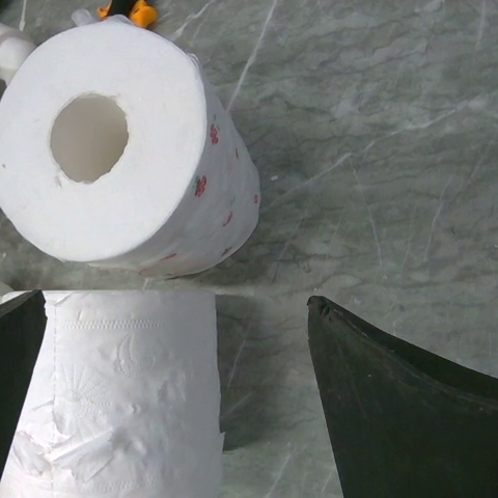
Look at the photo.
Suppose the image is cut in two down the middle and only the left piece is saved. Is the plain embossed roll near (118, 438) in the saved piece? yes
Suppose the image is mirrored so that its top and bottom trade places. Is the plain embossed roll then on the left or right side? left
